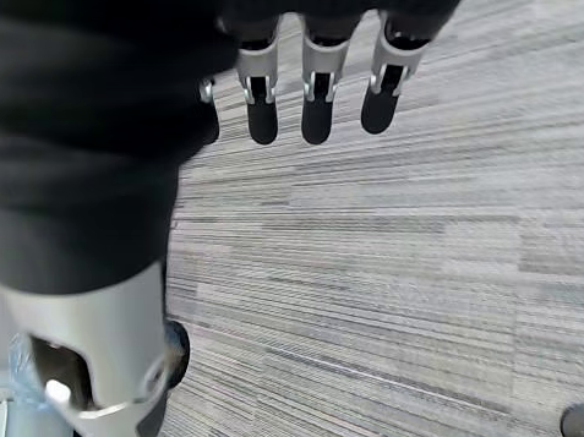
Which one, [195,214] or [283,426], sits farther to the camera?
[195,214]

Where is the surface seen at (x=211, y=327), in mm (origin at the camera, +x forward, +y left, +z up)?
(902, 193, -262)

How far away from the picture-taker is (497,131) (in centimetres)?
65.7

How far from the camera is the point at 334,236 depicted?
2.567ft

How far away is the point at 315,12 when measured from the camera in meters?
0.076

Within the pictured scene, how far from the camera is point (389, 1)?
7.4 cm

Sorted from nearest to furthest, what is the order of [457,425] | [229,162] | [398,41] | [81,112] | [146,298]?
[81,112]
[146,298]
[398,41]
[457,425]
[229,162]

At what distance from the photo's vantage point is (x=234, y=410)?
81.3 centimetres

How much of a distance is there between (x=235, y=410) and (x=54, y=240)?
870 millimetres

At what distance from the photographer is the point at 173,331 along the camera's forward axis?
949mm

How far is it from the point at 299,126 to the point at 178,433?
0.777 metres

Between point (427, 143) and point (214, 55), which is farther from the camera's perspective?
point (427, 143)

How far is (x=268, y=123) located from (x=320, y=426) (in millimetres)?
687

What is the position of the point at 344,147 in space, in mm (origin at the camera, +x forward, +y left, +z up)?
(818, -109, 149)

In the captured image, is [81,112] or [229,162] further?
[229,162]

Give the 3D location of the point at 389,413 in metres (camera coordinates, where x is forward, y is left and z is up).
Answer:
(0.653, -0.158, -0.318)

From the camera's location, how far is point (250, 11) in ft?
0.222

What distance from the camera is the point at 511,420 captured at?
22.34 inches

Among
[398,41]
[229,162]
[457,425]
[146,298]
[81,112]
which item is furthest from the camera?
[229,162]

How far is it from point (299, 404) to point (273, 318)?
168 mm

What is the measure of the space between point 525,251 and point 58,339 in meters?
0.661

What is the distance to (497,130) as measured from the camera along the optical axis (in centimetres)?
65.7

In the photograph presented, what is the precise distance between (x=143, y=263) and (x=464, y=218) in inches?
26.33
